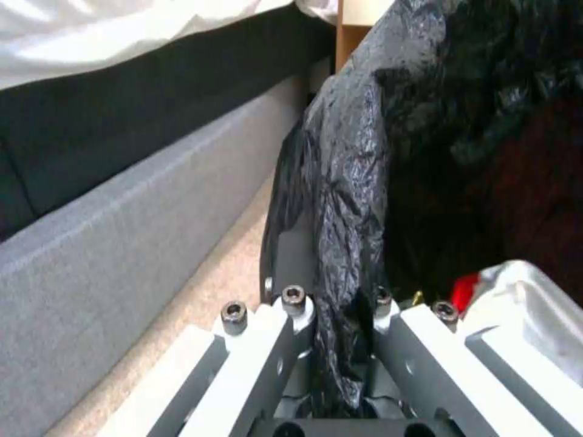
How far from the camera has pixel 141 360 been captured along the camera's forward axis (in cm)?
42.6

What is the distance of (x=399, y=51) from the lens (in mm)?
121

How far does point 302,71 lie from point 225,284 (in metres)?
0.518

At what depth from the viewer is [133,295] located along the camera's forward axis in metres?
0.424

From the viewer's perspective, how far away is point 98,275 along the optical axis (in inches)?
14.75

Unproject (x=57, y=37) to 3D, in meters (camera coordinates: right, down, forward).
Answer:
(-0.215, -0.126, 0.271)

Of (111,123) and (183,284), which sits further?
(183,284)

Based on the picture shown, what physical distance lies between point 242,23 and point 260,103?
160 mm

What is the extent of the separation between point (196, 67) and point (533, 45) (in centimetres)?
43.7

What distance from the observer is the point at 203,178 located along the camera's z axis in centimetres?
52.8

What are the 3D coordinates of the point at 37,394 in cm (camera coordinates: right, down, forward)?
(-29.2, 14.9, 34.0)

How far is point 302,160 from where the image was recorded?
137 mm

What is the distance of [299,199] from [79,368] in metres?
0.391

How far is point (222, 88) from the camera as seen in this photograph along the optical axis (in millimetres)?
544

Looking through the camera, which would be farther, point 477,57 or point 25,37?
point 25,37

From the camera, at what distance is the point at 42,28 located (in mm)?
258

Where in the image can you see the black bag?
(353, 182)

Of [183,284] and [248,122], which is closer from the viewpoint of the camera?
[183,284]
